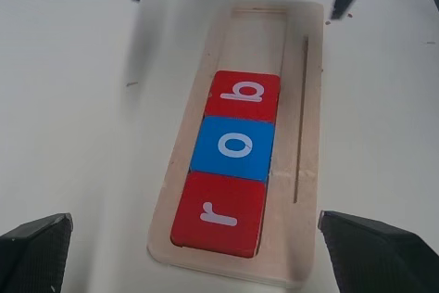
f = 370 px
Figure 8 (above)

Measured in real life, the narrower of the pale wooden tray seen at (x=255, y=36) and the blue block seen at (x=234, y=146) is the blue block.
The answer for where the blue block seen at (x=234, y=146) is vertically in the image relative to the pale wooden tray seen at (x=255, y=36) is down.
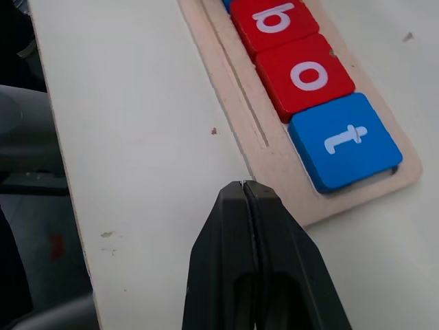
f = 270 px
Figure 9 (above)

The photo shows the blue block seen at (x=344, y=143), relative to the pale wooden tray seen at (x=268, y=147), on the right.
